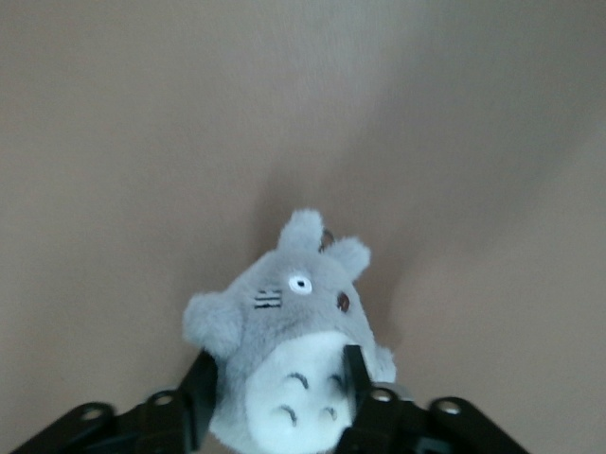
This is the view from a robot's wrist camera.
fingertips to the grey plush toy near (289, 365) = 3.5 centimetres
